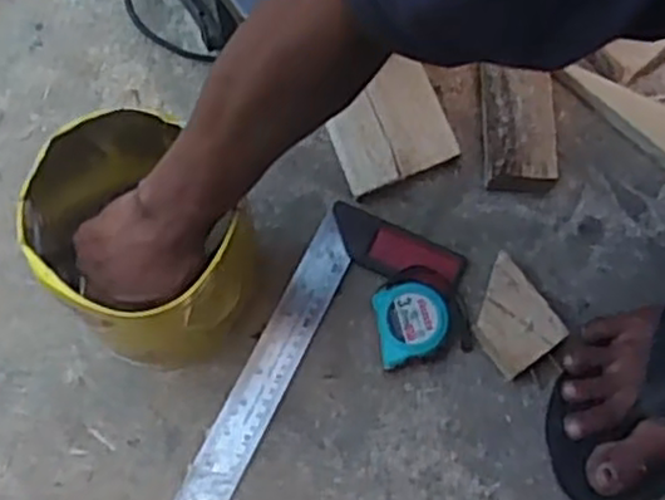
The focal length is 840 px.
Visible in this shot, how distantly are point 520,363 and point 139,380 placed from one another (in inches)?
11.50

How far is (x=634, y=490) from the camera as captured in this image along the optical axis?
0.626m

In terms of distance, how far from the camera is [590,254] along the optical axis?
2.284 ft

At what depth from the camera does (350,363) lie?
67.3 centimetres

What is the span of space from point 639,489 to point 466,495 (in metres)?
0.125

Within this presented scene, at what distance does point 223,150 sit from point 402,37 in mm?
141

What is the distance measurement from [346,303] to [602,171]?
250 mm

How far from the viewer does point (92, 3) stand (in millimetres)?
781

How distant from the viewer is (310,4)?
38.7cm

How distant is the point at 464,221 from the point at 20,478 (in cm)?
39.6

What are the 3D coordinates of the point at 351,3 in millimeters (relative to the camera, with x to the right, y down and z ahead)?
(9, -111, 367)

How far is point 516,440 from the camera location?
0.652 m

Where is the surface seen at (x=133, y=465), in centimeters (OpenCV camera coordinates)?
(-14.7, 15.7, 65.2)

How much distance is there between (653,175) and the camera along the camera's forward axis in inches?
28.17

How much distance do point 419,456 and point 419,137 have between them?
0.255m

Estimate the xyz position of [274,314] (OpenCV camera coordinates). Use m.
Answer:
(-0.047, 0.050, 0.689)

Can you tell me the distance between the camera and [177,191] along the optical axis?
0.520 meters

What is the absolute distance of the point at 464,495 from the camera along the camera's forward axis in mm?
640
